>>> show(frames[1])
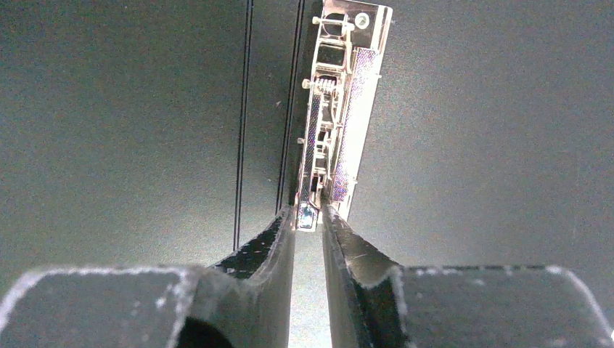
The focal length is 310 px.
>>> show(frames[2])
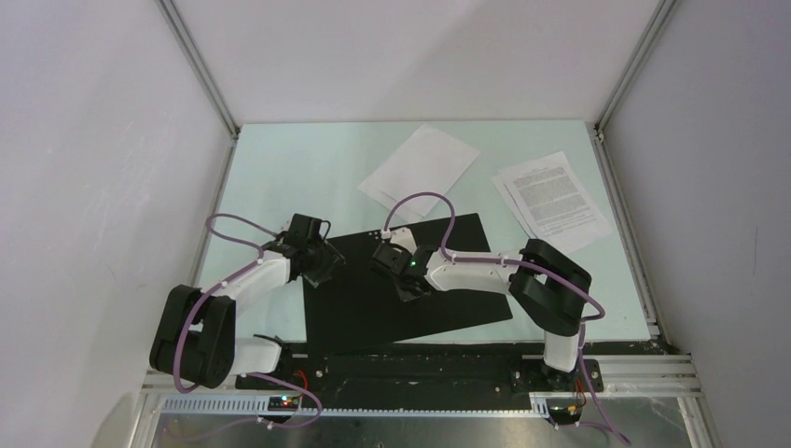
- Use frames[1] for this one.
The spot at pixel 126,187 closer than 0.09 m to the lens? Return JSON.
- {"result": false}
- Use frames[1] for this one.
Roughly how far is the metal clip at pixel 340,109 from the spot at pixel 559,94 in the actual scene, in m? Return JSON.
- {"result_m": 0.103}
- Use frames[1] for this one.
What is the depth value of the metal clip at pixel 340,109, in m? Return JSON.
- {"result_m": 0.138}
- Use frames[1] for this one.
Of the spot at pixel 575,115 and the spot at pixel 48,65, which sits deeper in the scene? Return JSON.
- {"result": "spot at pixel 575,115"}
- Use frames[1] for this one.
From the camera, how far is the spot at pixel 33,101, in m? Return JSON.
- {"result_m": 0.129}
